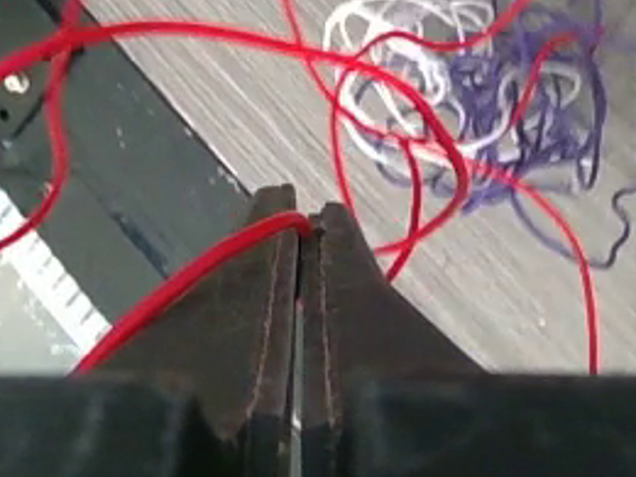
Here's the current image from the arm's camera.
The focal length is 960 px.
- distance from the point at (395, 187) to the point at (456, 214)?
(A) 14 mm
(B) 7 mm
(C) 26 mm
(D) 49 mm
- (C) 26 mm
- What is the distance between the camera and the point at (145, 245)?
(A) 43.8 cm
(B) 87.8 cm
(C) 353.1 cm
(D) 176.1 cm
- (A) 43.8 cm
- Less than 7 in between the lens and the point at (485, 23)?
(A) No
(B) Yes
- (A) No
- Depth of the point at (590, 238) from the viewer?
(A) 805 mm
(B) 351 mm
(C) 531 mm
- (B) 351 mm
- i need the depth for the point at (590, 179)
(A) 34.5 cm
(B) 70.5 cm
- (A) 34.5 cm
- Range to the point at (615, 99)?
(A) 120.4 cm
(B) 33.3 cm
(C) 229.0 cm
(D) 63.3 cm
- (B) 33.3 cm
